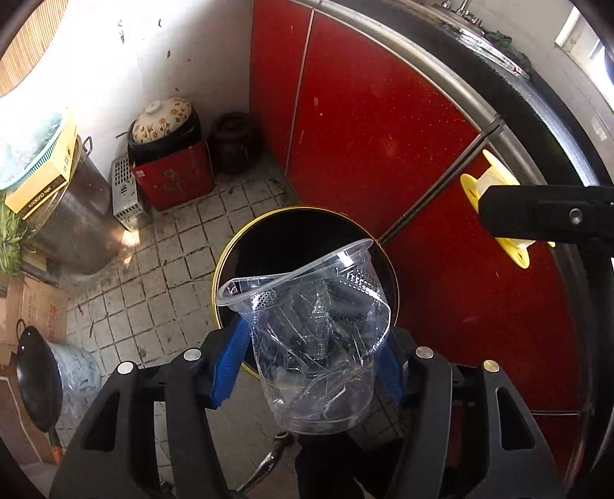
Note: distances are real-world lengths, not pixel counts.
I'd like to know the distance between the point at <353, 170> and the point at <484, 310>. about 0.334 m
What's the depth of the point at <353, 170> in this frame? about 0.434 m
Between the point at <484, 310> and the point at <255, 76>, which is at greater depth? the point at <255, 76>
